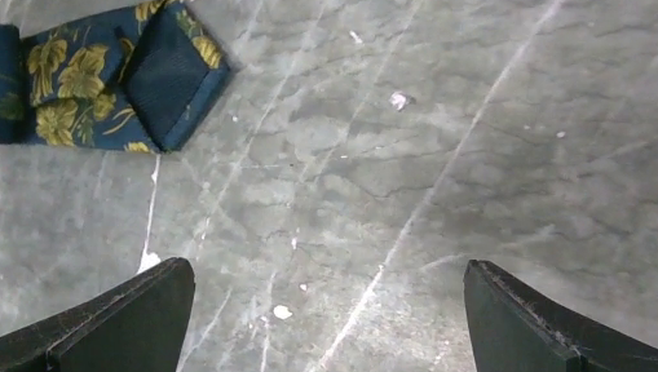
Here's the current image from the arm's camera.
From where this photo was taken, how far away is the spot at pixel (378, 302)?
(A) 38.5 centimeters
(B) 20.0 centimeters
(B) 20.0 centimeters
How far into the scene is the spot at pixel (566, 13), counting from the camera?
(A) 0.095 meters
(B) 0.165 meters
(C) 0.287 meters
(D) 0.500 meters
(B) 0.165 meters
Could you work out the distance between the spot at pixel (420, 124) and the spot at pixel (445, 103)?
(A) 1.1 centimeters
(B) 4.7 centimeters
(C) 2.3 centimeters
(A) 1.1 centimeters
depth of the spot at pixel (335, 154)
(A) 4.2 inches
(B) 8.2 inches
(B) 8.2 inches
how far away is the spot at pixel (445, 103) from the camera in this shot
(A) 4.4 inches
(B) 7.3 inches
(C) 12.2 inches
(B) 7.3 inches
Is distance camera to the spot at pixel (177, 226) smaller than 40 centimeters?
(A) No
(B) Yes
(B) Yes
